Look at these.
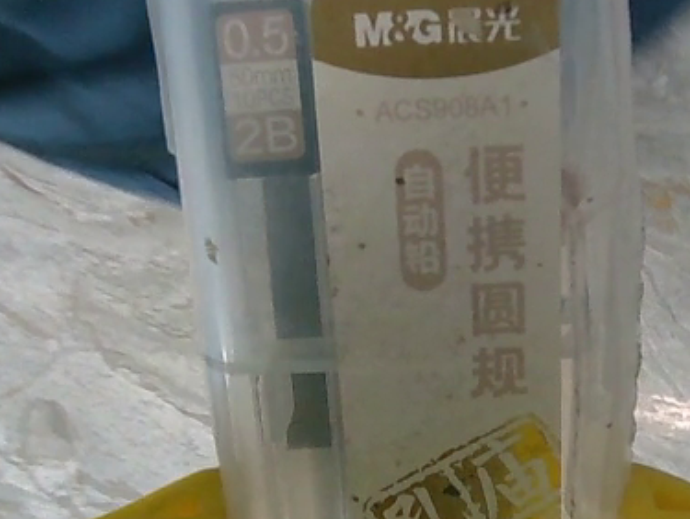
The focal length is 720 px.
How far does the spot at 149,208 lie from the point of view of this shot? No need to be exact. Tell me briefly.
I'd estimate 272mm.

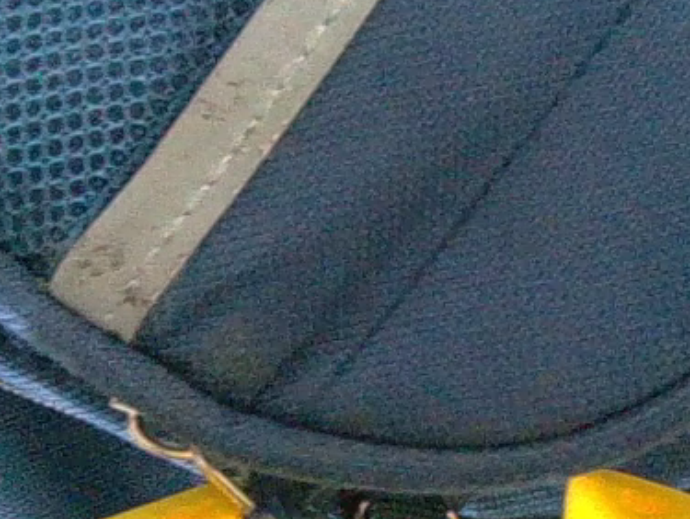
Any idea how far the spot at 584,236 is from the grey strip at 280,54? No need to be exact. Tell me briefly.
Looks like 41mm.

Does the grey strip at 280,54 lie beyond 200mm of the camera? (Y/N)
N.

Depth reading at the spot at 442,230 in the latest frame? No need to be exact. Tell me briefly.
Roughly 84mm.

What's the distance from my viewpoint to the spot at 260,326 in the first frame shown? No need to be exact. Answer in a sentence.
The spot at 260,326 in the first frame shown sits about 77mm away.

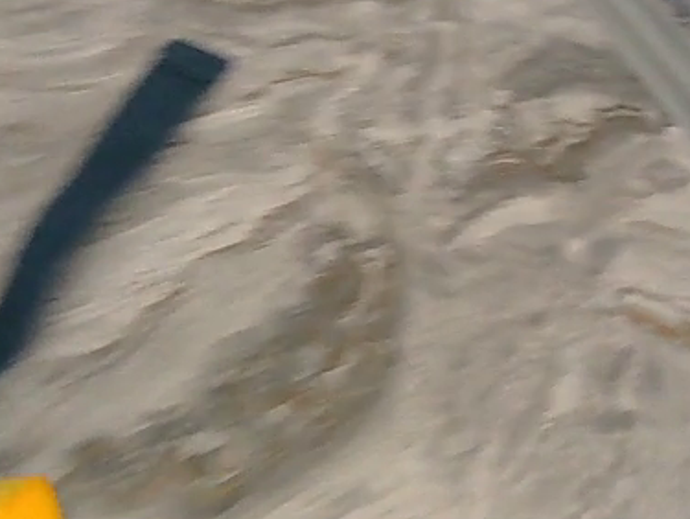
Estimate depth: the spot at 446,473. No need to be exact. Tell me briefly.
Around 213mm.

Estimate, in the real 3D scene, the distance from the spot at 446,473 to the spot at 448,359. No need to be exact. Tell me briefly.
The distance is about 36mm.

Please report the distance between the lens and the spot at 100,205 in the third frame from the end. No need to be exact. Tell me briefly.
About 281mm from the camera.

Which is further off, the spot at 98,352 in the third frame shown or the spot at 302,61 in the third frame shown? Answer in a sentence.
That would be the spot at 302,61 in the third frame shown.

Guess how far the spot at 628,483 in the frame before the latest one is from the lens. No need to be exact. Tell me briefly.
Close to 83mm.

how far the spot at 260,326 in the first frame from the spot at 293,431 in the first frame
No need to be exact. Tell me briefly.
12mm

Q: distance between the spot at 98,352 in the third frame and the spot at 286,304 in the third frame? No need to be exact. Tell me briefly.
Straight line: 59mm.

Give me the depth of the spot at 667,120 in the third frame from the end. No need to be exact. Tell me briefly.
It's roughly 192mm from the lens.

